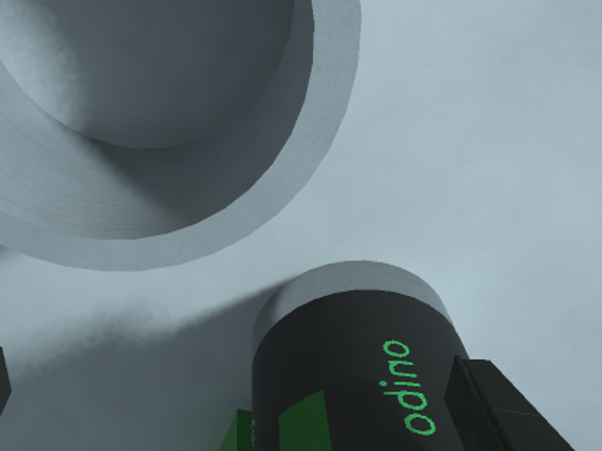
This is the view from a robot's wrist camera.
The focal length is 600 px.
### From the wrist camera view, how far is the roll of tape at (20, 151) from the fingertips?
7 cm

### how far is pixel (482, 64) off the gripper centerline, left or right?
6 cm to the right

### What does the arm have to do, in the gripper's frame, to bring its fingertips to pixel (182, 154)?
1 cm to the left, 2 cm up and 6 cm forward

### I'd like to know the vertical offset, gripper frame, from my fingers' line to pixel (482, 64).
5 cm up

